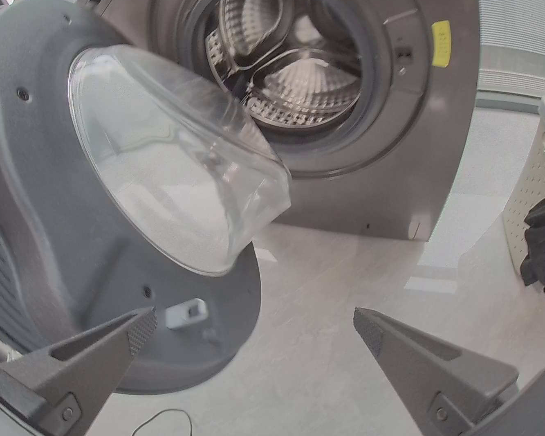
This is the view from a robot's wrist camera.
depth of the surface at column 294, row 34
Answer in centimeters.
42.8 cm
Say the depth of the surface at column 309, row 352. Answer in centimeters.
46.2 cm
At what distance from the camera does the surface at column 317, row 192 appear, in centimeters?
48.0 cm
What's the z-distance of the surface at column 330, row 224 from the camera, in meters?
0.578 m
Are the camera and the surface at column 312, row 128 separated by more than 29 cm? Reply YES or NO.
YES
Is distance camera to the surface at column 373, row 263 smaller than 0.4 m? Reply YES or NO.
NO
